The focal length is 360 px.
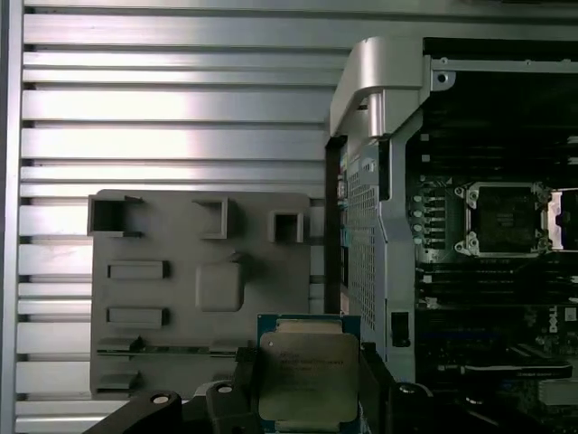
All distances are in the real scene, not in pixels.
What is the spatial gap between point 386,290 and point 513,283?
229mm

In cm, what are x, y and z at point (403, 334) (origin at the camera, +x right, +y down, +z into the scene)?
(6.5, 6.4, 20.1)

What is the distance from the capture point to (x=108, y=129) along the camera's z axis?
14.52 inches

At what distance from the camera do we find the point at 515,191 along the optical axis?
1.164ft

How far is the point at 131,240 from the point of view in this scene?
359 mm

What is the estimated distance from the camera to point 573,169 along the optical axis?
347mm

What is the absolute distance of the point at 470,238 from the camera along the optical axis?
35.3cm

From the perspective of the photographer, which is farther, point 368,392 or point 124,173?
point 124,173

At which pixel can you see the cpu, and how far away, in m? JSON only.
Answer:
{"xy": [307, 374], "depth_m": 0.150}

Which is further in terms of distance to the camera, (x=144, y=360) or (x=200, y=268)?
(x=144, y=360)

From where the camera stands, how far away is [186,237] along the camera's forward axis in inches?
14.20

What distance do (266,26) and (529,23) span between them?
28.4cm

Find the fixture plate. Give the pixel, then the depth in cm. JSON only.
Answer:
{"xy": [199, 288], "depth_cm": 22.3}

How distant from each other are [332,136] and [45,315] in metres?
0.338

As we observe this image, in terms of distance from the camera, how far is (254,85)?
37.4cm

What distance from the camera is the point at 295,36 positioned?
1.234 ft

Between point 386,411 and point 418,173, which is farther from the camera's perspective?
point 418,173

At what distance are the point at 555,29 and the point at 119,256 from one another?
0.520 m

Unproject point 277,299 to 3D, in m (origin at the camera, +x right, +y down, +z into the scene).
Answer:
(-0.010, 0.080, 0.363)
